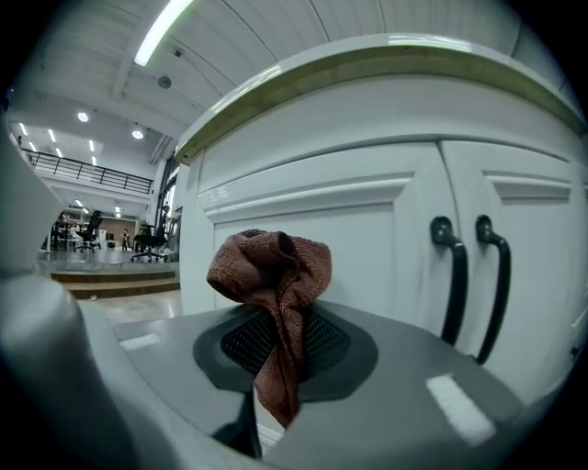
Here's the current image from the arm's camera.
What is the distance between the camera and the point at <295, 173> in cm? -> approximately 11.9 cm
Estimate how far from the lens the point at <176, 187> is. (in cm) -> approximately 275.2 cm
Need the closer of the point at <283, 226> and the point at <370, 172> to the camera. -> the point at <370, 172>
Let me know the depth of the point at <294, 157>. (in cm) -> approximately 12.1 cm
